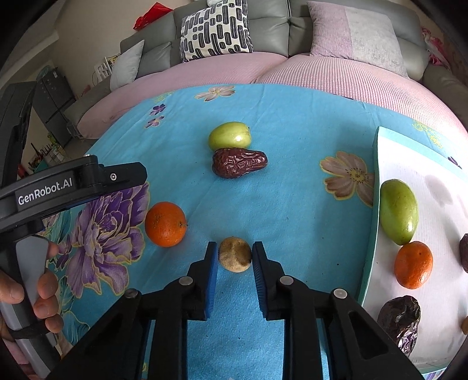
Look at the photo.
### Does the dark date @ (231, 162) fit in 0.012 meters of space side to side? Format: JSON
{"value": false}

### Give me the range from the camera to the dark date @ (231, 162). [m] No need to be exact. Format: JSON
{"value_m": 0.17}

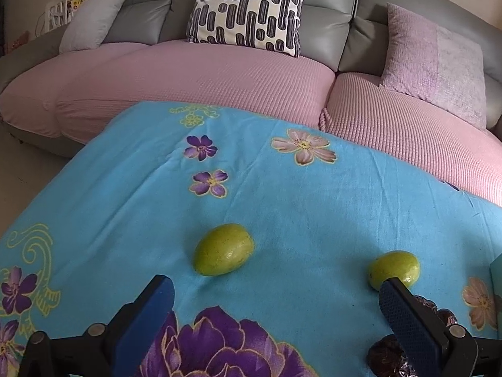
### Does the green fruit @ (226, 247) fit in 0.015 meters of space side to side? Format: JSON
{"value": false}

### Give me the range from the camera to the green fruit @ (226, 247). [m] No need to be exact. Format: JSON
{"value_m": 0.18}

